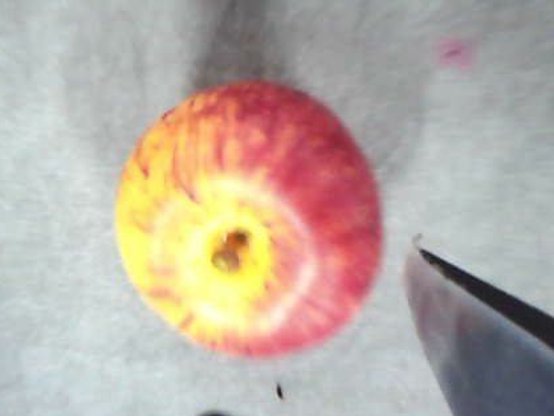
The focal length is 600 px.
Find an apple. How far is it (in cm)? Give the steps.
Position in the image: (251, 217)
Edge pixels: (215, 87), (281, 352)
Span in pixels = sqrt((281 - 215)^2 + (352 - 87)^2) = 273 px
True span: about 7.2 cm
Depth = focal length * true span / span in pixels = 600 * 7.2 / 273 = 15.8 cm
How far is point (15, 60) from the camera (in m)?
0.22
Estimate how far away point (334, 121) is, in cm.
16.1
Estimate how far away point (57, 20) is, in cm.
21.4
